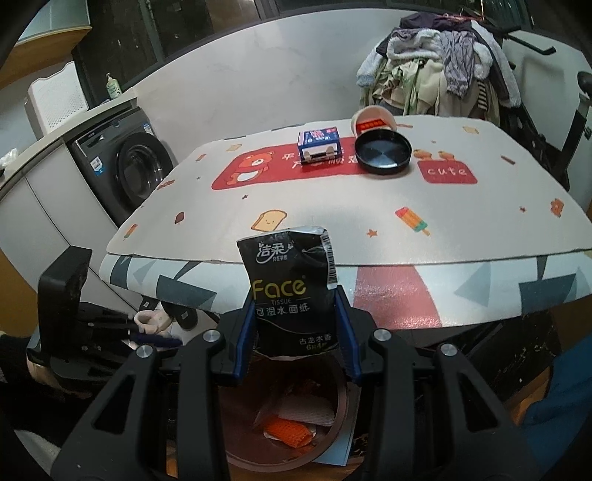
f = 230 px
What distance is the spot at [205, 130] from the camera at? 120.6 centimeters from the camera.
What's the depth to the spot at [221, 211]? Close to 36.8 centimeters.
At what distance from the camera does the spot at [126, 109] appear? That's 91.9 centimeters.
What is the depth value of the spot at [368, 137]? Its depth is about 34.9 centimeters.
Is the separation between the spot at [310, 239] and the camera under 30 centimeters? yes
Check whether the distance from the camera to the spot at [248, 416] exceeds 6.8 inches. yes
